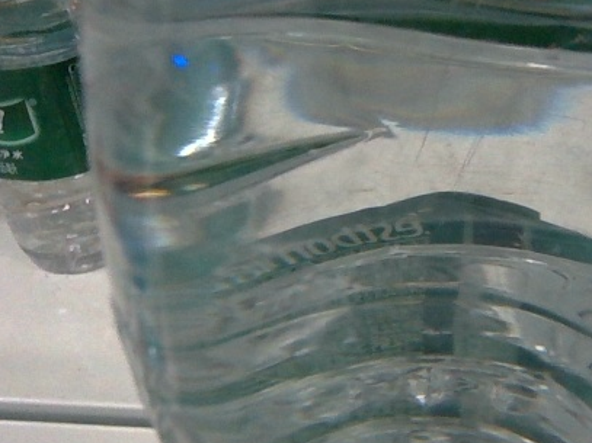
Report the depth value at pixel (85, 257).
324 mm
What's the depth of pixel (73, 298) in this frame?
315 mm
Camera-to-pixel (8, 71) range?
261 mm
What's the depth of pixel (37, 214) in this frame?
308 mm
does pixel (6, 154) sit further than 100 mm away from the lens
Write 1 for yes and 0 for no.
1
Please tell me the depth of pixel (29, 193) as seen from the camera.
298 mm
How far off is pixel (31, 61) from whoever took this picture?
260 mm
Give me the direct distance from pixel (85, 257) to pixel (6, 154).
68 mm
